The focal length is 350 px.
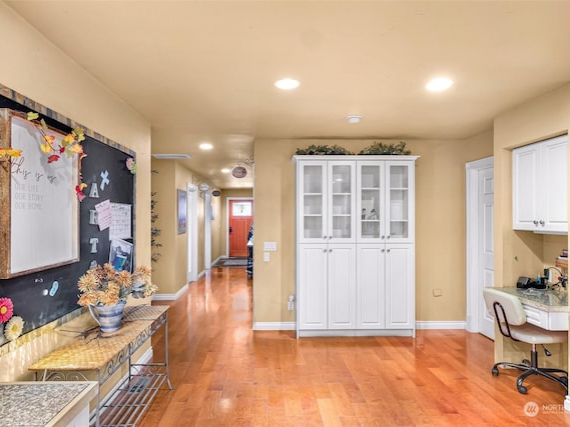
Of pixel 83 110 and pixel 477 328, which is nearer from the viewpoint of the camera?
pixel 83 110

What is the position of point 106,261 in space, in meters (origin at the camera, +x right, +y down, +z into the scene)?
(-1.37, 0.37, 2.66)

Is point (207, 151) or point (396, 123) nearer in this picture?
point (396, 123)

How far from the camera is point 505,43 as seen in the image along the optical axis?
6.78 ft

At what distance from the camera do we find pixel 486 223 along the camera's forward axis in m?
4.42

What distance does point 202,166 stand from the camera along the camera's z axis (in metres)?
6.79

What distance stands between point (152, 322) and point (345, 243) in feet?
8.15

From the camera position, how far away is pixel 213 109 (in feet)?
10.7

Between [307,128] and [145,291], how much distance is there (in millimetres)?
2513

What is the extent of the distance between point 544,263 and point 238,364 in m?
3.12

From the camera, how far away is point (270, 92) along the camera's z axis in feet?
9.29

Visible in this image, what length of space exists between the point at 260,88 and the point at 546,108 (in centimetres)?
235

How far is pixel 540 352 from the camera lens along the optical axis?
332 centimetres

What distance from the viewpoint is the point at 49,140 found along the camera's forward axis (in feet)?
6.05

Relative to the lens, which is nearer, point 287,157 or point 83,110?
point 83,110

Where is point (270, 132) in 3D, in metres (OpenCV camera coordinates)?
(-0.17, -0.98, 4.24)

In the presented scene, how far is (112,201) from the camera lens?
2761 millimetres

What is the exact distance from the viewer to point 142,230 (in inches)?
135

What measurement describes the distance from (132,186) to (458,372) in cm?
353

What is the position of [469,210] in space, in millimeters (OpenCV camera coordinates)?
(2390, -39, 4597)

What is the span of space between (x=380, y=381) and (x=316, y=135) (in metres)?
2.83

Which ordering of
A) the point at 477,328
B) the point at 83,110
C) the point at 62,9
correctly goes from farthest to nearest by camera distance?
the point at 477,328 > the point at 83,110 > the point at 62,9

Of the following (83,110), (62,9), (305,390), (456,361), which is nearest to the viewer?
(62,9)
